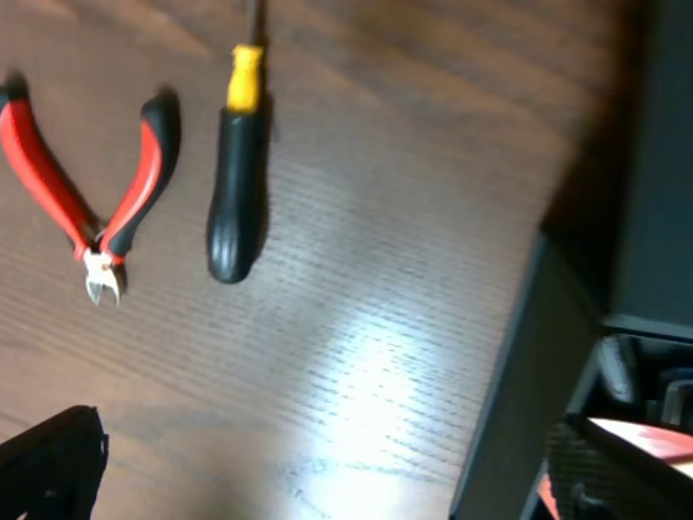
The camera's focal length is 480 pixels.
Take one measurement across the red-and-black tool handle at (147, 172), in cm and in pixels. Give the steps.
True span ≈ 8.6 cm
Endpoints: (120, 262), (171, 94)
Apparent span = √((171 - 120)² + (262 - 94)²) = 176 px
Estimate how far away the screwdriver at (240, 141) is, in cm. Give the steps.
True span ≈ 1.9 cm
Endpoints: (219, 139), (263, 144)
Apparent span = √((263 - 219)² + (144 - 139)²) = 44 px
Distance = focal length × true span / apparent span = 480 × 1.9 / 44 = 20.7 cm
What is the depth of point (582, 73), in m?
0.178
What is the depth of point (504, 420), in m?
0.212
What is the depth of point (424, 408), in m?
0.251
